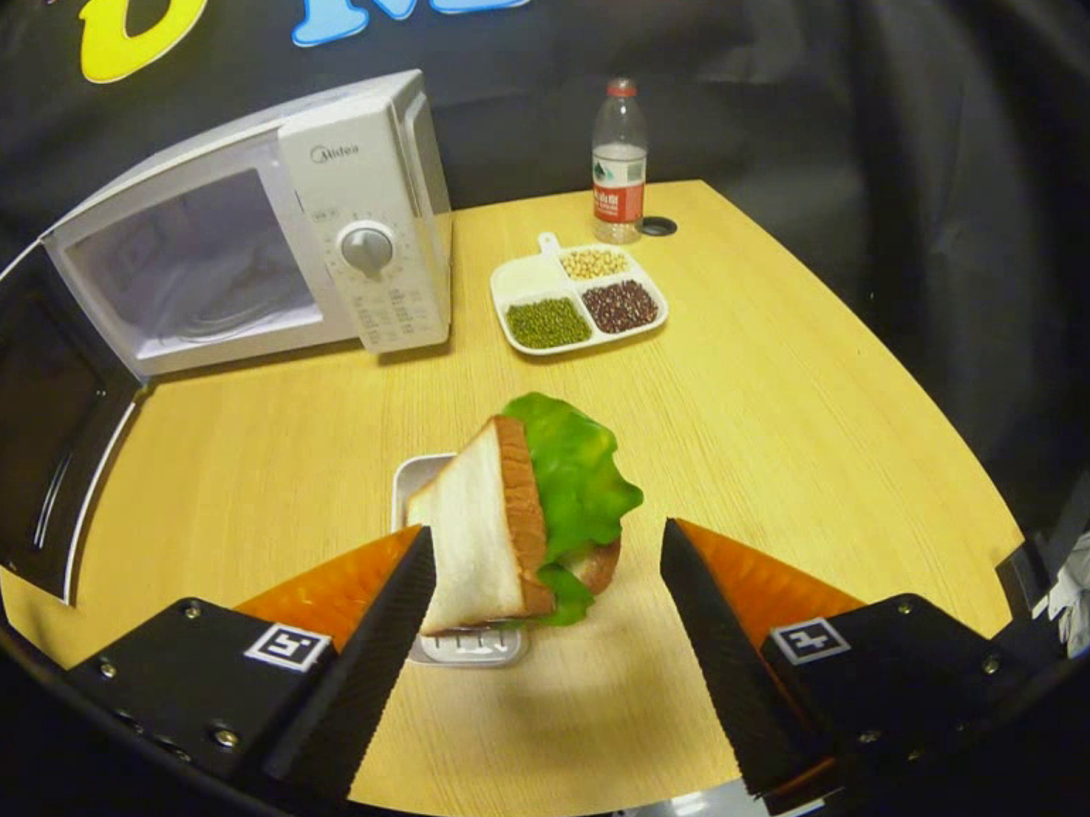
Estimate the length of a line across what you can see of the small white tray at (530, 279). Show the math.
Physical size: about 15.8 cm
Opposite edges: (494, 308), (644, 270)
Apparent size = sqrt((644 - 494)^2 + (308 - 270)^2) = 155 px
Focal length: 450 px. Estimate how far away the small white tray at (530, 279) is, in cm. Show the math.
Distance = focal length * physical size / apparent size = 450 * 15.8 / 155 = 45.9 cm
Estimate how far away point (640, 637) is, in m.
0.213
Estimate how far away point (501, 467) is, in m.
0.180
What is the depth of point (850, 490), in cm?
26.5
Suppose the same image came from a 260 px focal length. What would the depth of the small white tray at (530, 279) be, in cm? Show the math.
Distance = focal length * physical size / apparent size = 260 * 15.8 / 155 = 26.5 cm
